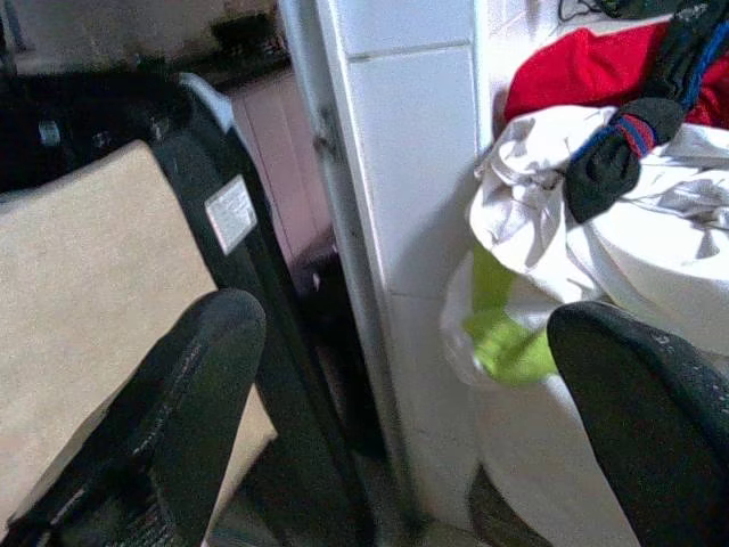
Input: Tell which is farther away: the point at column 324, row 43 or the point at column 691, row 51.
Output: The point at column 324, row 43.
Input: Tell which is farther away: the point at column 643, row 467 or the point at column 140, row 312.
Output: The point at column 140, row 312.
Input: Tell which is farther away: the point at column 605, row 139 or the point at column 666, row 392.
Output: The point at column 605, row 139.
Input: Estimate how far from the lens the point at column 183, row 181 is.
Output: 37.4 centimeters.
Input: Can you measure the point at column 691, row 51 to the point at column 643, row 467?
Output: 43.1 centimeters.
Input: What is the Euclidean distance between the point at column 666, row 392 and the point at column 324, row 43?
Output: 48.2 centimeters.
